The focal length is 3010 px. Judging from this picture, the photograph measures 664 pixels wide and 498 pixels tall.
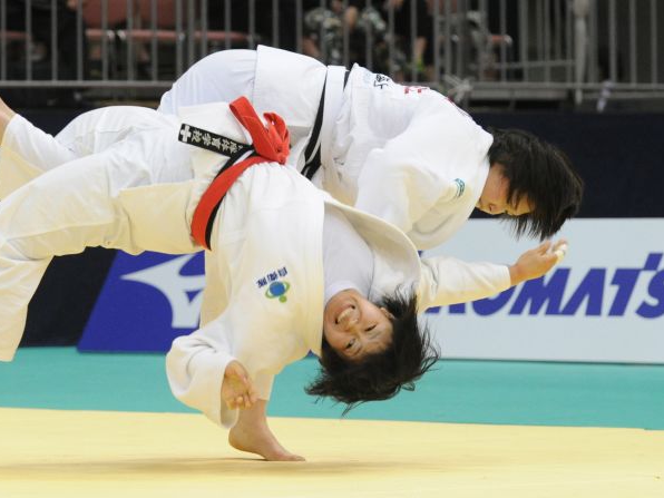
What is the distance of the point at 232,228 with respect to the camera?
6603 millimetres

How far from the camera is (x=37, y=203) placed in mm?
6844

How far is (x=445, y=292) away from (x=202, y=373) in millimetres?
881

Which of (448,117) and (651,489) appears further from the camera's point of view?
(448,117)

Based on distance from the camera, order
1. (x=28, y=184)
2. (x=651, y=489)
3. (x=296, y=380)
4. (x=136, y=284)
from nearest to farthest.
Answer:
(x=651, y=489)
(x=28, y=184)
(x=296, y=380)
(x=136, y=284)

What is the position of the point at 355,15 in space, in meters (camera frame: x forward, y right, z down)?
(16.35, 0.13, -1.27)

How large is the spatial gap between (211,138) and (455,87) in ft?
29.9

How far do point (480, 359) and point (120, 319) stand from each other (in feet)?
6.66

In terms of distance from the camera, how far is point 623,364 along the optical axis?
13.1 m

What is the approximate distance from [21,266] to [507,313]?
22.3ft

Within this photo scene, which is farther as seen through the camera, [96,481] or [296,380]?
[296,380]

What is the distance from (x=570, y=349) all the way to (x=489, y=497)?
7.70 m

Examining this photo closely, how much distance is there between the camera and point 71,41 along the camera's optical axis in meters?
15.6

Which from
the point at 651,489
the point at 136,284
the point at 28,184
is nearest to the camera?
the point at 651,489

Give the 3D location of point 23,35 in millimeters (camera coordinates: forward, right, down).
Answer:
(15543, -1594, -1107)

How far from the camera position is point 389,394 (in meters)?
6.42

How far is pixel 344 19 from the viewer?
52.3 feet

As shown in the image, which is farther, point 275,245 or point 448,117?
point 448,117

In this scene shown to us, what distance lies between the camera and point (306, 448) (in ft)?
26.4

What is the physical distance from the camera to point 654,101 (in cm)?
1887

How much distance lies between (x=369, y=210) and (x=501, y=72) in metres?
9.52

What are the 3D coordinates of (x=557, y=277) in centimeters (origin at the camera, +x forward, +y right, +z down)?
(1342, 101, 13)

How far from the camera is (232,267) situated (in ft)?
21.5
